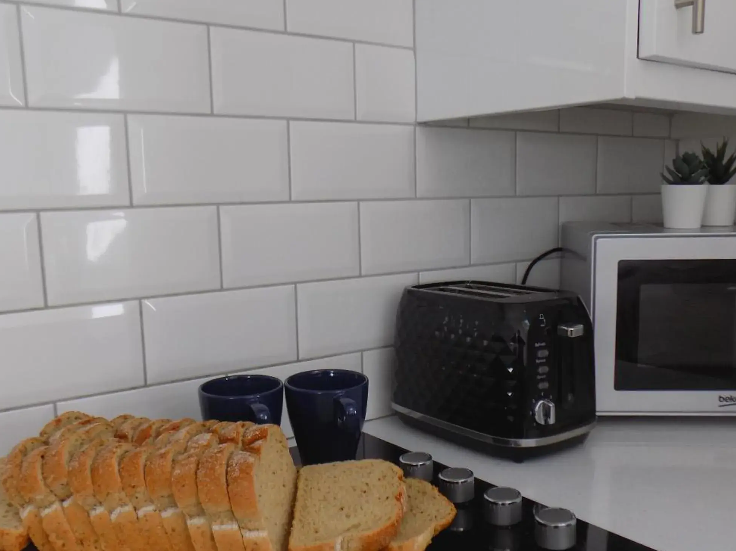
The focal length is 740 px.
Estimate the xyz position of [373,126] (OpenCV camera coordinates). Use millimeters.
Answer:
(8, -212, 1075)

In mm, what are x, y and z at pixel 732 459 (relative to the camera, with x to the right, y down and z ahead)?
(464, 234, 917)

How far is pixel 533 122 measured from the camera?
49.6 inches

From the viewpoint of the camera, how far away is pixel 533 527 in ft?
2.37

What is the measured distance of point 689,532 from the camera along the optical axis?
0.72 m

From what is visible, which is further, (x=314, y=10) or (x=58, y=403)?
(x=314, y=10)

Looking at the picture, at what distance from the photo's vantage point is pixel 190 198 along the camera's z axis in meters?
0.92

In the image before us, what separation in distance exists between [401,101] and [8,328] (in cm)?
62

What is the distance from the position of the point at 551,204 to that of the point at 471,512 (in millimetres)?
702

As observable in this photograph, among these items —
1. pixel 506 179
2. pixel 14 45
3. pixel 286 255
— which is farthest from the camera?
pixel 506 179

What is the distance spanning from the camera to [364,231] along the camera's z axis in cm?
108

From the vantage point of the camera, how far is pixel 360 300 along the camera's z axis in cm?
108

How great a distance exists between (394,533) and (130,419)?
296mm

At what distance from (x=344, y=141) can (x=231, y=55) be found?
0.19 meters

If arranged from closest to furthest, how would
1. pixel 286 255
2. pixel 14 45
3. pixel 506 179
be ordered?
pixel 14 45 → pixel 286 255 → pixel 506 179

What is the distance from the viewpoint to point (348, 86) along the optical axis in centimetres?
104

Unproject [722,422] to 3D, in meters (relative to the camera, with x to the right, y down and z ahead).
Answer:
(0.52, 0.22, 1.07)

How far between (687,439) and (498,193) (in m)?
0.49

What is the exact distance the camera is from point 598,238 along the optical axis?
3.32ft

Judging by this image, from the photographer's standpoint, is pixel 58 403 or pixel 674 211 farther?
pixel 674 211

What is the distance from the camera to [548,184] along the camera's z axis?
1.30 m

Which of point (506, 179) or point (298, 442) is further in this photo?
point (506, 179)

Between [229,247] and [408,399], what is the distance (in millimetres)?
327
